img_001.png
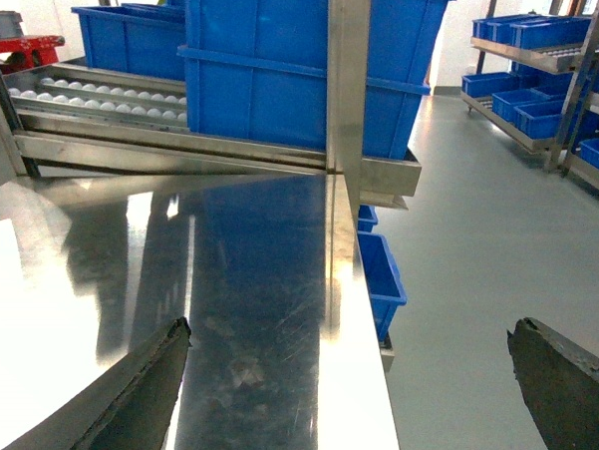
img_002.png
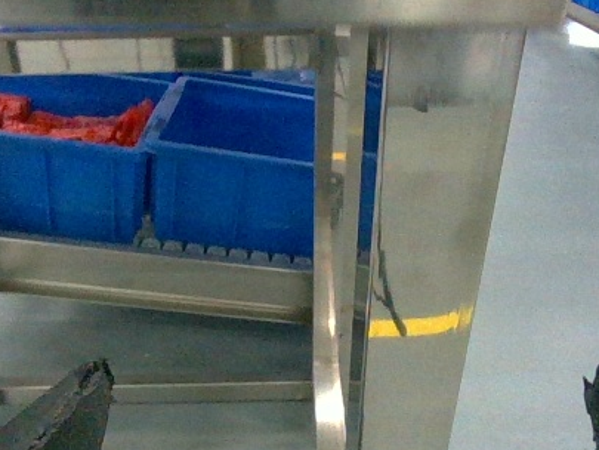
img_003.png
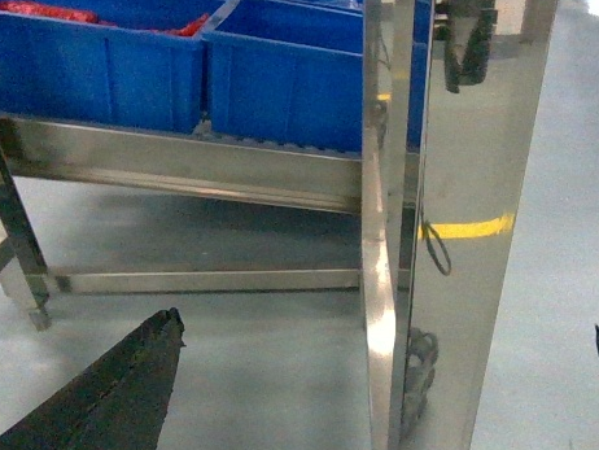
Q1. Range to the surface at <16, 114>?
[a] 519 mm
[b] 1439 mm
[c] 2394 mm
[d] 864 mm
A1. [d]

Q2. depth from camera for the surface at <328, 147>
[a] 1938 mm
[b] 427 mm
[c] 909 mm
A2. [c]

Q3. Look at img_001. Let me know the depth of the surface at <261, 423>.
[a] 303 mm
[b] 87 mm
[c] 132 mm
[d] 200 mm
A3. [a]

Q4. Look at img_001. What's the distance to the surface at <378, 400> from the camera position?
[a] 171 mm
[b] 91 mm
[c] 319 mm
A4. [c]

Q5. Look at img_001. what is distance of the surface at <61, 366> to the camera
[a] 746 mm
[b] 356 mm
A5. [b]

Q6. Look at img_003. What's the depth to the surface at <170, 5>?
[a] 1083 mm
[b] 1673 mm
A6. [a]

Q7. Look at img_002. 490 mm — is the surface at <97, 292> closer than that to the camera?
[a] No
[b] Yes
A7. [a]

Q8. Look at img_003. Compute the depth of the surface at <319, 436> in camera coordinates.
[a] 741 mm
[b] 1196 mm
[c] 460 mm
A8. [a]

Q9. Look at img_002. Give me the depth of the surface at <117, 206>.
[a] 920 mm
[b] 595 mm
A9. [a]

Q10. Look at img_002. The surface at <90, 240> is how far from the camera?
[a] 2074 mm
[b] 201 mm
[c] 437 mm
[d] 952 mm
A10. [d]

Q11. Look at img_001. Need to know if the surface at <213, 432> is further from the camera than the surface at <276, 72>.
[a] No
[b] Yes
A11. [a]

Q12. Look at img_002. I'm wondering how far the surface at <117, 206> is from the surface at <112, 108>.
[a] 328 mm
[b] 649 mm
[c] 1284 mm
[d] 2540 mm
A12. [a]

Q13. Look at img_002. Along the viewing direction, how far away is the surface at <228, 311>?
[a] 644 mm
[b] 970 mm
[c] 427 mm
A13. [b]

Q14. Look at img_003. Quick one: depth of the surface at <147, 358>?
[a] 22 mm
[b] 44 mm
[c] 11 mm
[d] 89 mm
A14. [d]

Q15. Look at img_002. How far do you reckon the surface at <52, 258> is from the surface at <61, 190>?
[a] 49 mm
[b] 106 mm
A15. [b]

